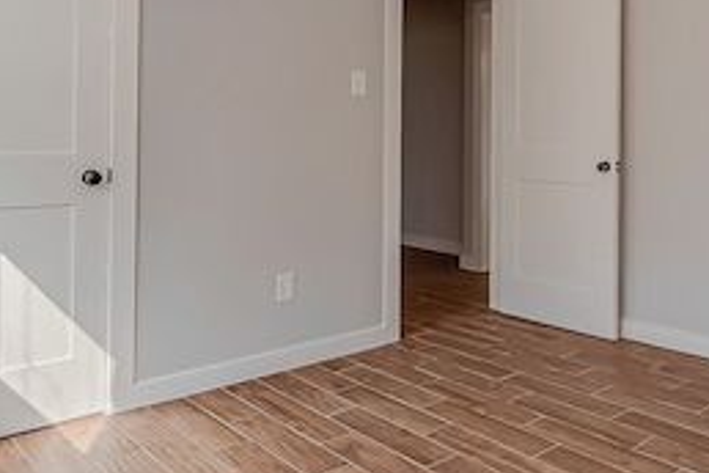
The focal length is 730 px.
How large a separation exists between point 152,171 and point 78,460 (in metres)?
1.09

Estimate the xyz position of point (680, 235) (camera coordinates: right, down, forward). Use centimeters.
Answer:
(172, -1, 363)

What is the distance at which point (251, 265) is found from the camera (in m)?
3.52

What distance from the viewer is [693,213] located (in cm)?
356

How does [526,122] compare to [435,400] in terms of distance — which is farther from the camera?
[526,122]

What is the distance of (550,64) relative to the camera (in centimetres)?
402

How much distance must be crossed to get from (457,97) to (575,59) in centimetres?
253

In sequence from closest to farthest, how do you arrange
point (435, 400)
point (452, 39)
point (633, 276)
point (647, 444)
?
point (647, 444) → point (435, 400) → point (633, 276) → point (452, 39)

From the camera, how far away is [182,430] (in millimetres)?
3075

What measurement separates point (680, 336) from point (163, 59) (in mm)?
2845

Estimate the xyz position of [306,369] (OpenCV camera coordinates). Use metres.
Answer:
(-0.19, 0.60, 3.68)

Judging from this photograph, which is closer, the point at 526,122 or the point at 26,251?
the point at 26,251

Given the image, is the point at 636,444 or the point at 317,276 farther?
the point at 317,276

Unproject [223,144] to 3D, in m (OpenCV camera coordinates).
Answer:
(-0.55, -0.43, 3.37)

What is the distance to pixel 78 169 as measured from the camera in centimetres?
306

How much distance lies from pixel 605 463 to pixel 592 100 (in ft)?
6.69

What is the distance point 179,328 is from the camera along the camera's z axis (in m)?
3.37

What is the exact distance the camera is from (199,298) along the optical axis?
3.40 m

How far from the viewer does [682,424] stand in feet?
9.22

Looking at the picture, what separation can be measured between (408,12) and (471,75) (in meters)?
1.17

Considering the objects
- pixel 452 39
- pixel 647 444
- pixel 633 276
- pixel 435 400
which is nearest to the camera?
pixel 647 444

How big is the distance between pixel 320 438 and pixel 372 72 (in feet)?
5.92

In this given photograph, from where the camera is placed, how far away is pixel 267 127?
3.47 m
